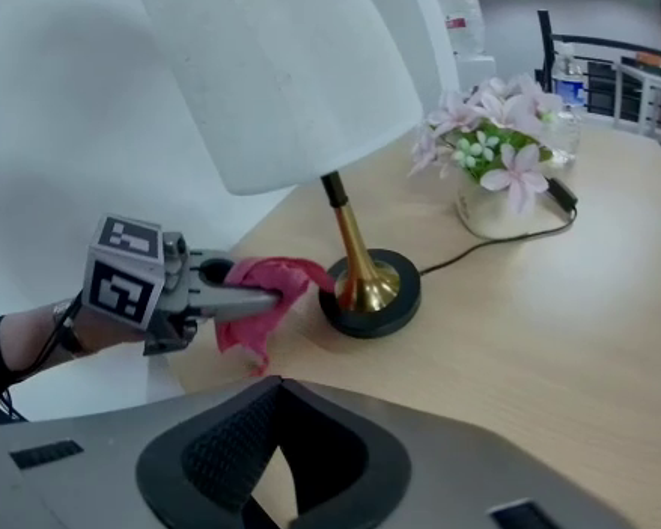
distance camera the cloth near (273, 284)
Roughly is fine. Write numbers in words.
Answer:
Twenty-three centimetres
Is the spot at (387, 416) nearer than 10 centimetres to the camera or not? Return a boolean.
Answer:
True
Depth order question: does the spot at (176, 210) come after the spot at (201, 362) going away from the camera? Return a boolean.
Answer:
True
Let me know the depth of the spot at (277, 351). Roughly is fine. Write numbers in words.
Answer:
Twenty-nine centimetres
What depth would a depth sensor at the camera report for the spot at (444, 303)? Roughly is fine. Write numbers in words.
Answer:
Twenty-seven centimetres
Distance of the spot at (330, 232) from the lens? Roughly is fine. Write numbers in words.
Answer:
Forty-three centimetres
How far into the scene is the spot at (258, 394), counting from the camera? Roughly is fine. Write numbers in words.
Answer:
Eight centimetres
